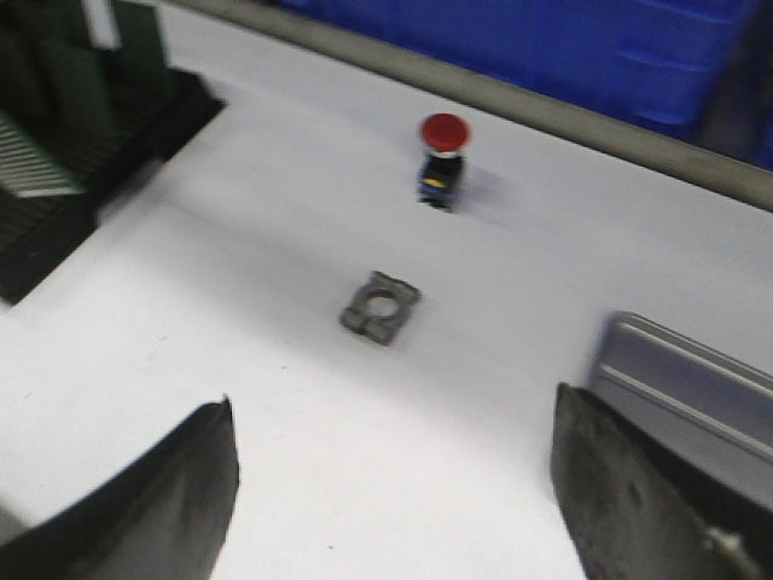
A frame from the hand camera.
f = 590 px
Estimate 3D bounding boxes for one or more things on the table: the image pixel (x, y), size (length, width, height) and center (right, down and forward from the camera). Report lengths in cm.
1. black bottle with red cap: [445, 135], [3.5, 3.3, 7.5], [4.4, -9.8, 47.6] cm

